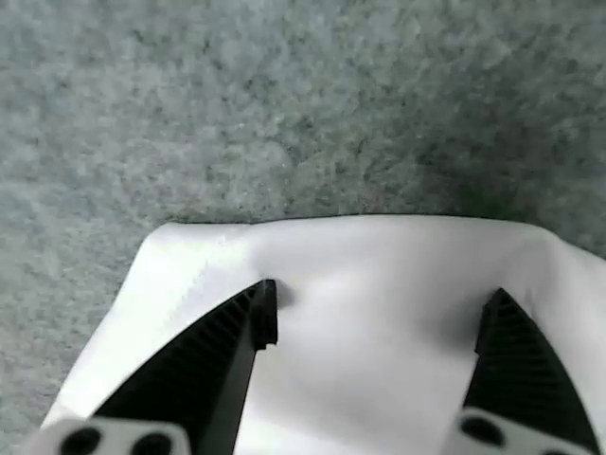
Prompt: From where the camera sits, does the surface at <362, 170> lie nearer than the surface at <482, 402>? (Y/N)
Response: N

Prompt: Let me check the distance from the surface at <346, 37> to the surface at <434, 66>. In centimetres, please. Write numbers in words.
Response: Two centimetres

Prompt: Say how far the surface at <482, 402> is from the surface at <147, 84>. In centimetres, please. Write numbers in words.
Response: Nine centimetres

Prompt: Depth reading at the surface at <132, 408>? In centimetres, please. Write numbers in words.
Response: Eight centimetres

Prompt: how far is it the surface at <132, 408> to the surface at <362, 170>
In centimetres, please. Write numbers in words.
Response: Seven centimetres

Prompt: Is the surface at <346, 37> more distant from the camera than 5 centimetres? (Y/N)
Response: Y

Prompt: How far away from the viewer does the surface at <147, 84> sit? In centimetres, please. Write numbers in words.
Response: Ten centimetres

